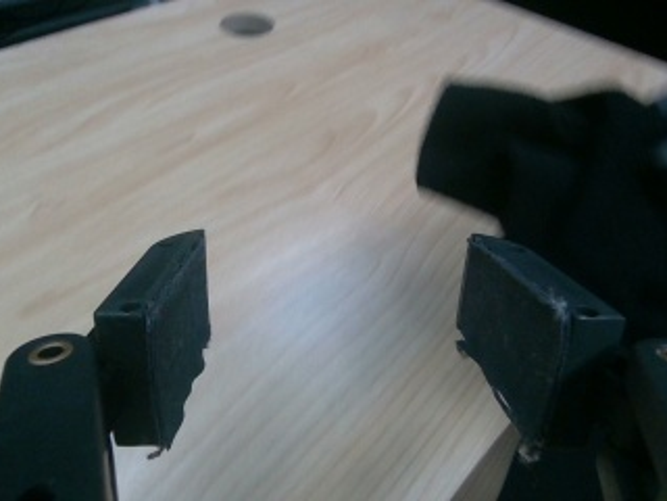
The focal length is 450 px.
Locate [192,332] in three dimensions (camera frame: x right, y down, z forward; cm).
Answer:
(-2.9, 1.7, 9.1)

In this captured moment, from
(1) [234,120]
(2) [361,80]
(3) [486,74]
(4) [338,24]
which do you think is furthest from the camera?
(4) [338,24]

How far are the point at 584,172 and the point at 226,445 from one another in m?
0.16

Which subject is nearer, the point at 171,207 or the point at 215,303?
the point at 215,303

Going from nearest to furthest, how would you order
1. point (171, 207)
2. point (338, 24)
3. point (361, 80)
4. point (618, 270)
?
point (618, 270), point (171, 207), point (361, 80), point (338, 24)

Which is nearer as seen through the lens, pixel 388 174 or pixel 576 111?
pixel 576 111

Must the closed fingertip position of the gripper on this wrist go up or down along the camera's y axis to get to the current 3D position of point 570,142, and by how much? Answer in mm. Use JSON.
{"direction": "up", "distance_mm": 41}

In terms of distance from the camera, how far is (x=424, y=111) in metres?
0.35

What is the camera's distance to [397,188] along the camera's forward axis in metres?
0.29

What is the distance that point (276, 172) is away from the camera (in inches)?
11.17

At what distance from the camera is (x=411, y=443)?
0.611ft

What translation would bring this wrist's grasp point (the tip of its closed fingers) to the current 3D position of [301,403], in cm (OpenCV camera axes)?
(-1.3, 5.7, 7.6)

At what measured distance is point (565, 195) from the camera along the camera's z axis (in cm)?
14.6

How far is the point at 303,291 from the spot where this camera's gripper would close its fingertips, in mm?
115

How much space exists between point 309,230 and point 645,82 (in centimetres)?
35.4

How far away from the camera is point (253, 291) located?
0.734 ft

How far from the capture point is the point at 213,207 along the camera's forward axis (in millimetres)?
258

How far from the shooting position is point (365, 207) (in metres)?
0.27

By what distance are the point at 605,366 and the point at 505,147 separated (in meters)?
0.10

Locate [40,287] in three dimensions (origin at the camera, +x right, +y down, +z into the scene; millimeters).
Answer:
(-144, 18, 210)

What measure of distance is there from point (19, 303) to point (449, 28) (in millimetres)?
436

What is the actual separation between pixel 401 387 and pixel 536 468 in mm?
59

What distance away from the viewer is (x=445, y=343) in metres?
0.22

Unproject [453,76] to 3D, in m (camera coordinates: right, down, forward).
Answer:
(0.099, -0.146, 0.388)

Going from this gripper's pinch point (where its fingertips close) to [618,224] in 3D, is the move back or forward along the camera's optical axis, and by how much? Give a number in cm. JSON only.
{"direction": "forward", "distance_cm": 3.0}

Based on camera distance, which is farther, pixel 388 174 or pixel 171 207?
pixel 388 174

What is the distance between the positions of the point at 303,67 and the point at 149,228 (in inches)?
8.07
